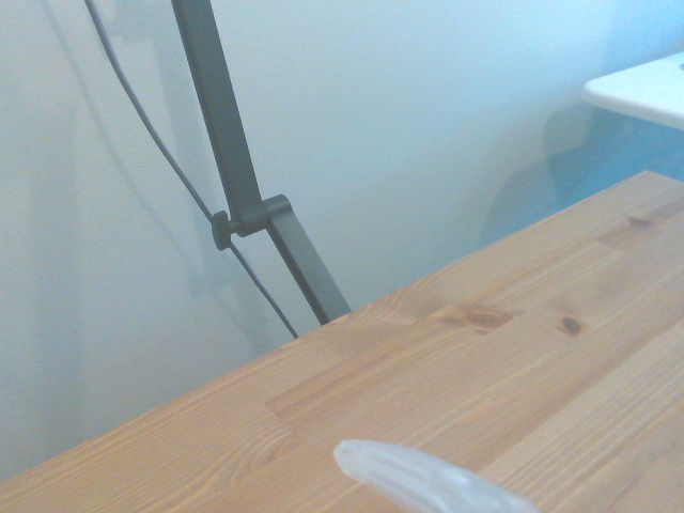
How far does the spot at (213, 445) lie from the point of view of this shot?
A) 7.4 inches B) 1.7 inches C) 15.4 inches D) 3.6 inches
C) 15.4 inches

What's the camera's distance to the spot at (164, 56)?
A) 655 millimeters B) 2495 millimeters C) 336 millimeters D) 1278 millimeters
A) 655 millimeters

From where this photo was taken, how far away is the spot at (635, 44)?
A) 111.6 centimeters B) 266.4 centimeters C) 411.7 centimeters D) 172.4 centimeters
A) 111.6 centimeters

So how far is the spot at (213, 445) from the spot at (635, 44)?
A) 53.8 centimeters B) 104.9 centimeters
B) 104.9 centimeters

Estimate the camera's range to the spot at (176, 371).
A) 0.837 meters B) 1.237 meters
A) 0.837 meters

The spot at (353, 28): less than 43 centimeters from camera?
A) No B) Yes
A) No

